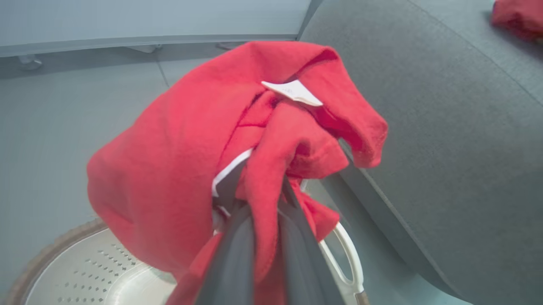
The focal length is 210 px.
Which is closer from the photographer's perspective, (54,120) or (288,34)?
(54,120)

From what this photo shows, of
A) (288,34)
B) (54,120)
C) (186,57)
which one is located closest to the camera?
(54,120)

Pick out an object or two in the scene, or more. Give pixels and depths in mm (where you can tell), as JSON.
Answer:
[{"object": "red garment", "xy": [169, 160]}, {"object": "grey sofa", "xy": [445, 148], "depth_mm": 245}, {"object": "basket", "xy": [63, 275]}, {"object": "white label", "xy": [292, 91], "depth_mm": 103}]

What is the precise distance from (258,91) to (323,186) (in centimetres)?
40.3

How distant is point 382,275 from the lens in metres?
0.387

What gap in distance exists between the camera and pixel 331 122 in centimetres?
11.1

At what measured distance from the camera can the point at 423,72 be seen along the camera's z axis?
25.9 cm

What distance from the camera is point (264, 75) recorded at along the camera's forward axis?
4.20 inches

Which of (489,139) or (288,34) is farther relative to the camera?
(288,34)

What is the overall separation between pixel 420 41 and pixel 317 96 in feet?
0.878

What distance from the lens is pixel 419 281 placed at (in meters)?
0.401

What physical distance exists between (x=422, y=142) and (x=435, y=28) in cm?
16.0

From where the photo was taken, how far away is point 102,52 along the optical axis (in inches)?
16.48

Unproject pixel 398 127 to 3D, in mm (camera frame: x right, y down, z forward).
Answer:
(176, -26, 282)

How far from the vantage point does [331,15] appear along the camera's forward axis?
35.7 cm

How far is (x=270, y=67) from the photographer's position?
105 mm

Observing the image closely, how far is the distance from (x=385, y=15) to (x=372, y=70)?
9.0 centimetres

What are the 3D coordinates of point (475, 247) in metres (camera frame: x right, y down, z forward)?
(0.248, 0.122, 0.238)
